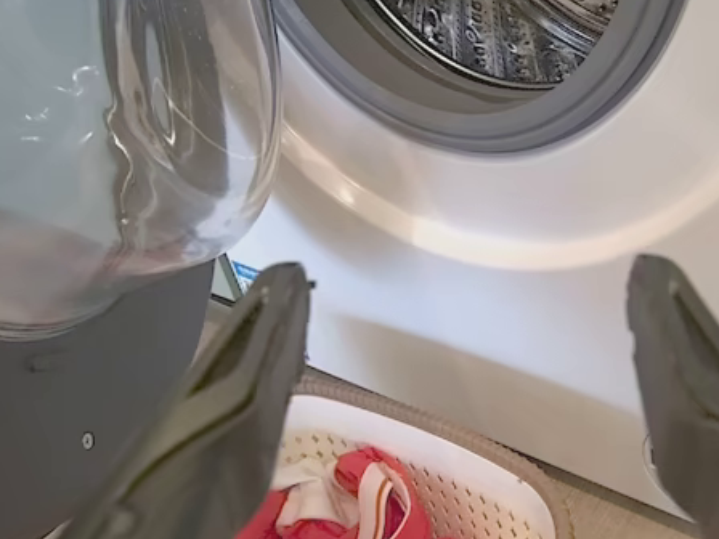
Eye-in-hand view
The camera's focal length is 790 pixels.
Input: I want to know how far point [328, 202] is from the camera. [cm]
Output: 63.2 centimeters
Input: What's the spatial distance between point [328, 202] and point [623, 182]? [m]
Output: 0.257 meters
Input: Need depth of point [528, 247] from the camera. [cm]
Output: 52.9 centimeters
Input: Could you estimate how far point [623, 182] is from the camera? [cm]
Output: 45.0 centimeters
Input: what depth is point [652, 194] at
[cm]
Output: 44.0 centimeters
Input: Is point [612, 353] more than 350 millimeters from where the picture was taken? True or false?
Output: true
